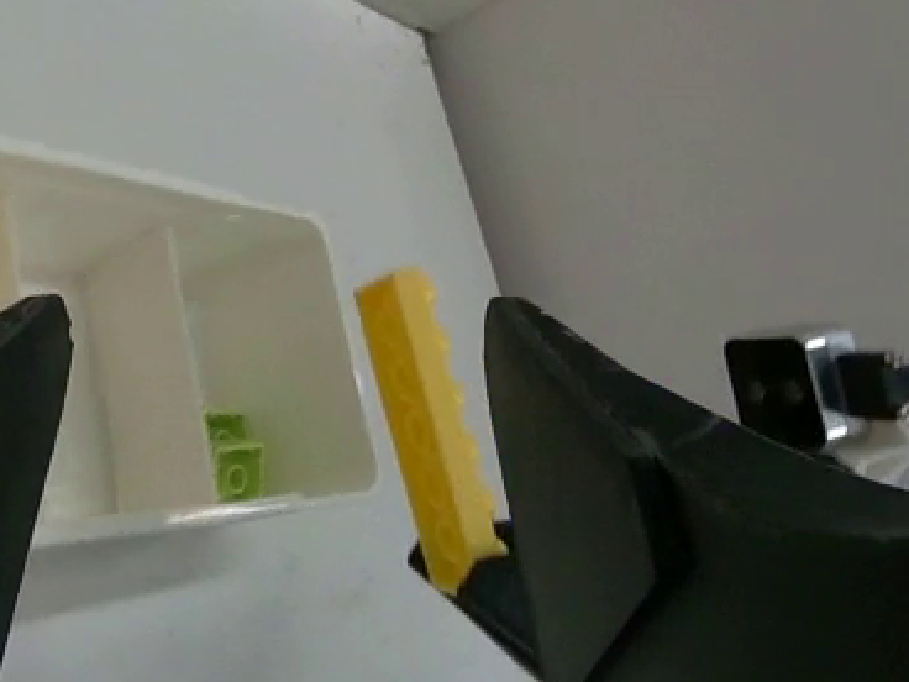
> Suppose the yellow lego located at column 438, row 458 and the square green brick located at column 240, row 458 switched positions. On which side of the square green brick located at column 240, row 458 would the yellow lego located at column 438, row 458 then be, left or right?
Left
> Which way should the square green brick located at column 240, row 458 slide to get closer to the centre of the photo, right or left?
Right
